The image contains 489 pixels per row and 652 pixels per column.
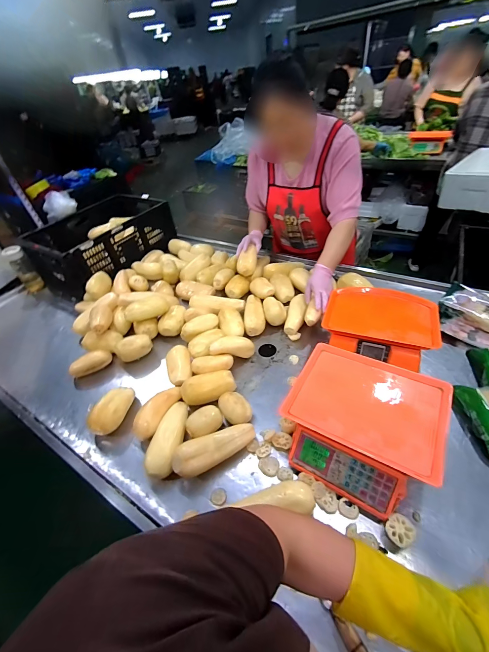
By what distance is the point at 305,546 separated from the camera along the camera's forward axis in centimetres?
32.0

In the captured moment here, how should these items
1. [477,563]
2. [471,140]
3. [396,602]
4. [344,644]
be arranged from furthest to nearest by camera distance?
[471,140]
[477,563]
[344,644]
[396,602]

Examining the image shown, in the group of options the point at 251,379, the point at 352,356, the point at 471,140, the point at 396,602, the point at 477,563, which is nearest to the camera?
the point at 396,602

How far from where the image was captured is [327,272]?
2.996 ft

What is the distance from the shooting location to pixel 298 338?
2.922 ft

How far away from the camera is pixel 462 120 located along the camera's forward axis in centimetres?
179.8

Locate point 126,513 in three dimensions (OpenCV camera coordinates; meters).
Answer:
(-0.242, 0.385, 0.574)

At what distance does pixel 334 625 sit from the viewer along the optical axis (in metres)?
0.435

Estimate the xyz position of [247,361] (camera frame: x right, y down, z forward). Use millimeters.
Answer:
(8, 110, 860)

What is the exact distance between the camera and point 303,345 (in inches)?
34.50

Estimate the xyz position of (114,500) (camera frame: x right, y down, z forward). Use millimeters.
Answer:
(-278, 372, 599)

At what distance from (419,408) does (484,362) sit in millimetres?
298

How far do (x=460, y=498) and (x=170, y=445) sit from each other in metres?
0.592

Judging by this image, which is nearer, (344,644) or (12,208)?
(344,644)

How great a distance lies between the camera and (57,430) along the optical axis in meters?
0.746

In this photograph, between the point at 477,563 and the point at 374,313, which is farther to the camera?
the point at 374,313

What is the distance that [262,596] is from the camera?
9.01 inches

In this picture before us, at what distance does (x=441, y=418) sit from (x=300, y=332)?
0.460 m

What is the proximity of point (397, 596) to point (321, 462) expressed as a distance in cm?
26.4

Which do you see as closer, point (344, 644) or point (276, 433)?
point (344, 644)

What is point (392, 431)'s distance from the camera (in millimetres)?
540

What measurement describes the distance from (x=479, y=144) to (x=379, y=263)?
1037 millimetres

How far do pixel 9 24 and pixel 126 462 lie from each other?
56.37 inches
